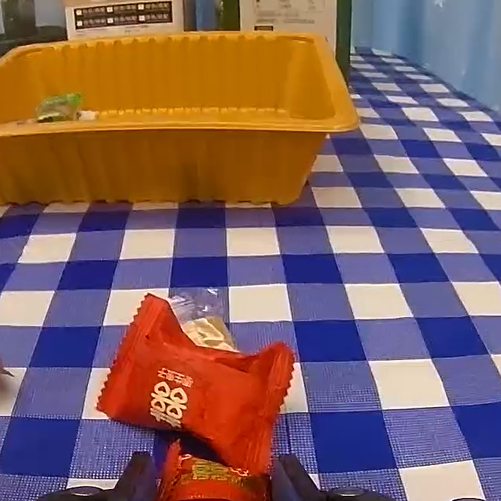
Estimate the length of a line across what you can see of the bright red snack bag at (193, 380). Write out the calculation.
True size ≈ 6.1 cm
Endpoints: (116, 352), (277, 412)
Size in pixels = √((277 - 116)² + (412 - 352)²) = 172 px
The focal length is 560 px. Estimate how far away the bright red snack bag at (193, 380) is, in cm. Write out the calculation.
Depth = focal length × true size / size in pixels = 560 × 6.1 / 172 = 19.9 cm
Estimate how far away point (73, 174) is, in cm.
32.0
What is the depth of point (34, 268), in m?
0.28
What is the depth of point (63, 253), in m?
0.29
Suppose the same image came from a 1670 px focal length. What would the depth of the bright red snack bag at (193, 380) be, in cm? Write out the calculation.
Depth = focal length × true size / size in pixels = 1670 × 6.1 / 172 = 59.2 cm
